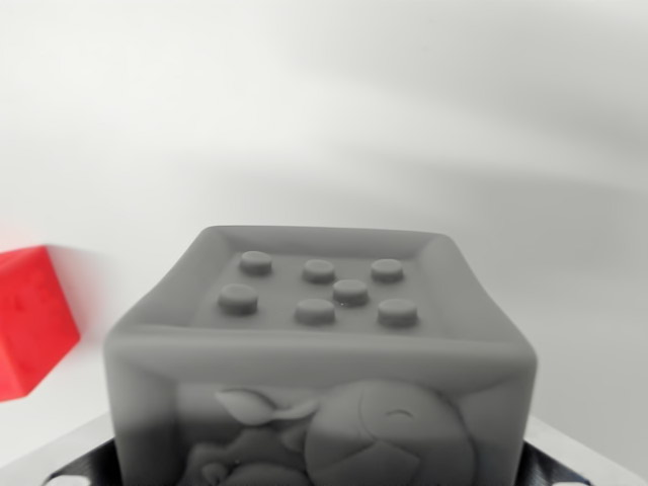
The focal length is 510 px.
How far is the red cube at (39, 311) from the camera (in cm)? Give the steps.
Actual size ≈ 6.3 cm
Edges: (39, 246), (39, 381)
Size in pixels = 381 − 246 = 135 px
Distance = focal length × actual size / size in pixels = 510 × 6.3 / 135 = 23.8 cm
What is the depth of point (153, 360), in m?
0.07
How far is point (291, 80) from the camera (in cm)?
23.0
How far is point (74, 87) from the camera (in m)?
0.23
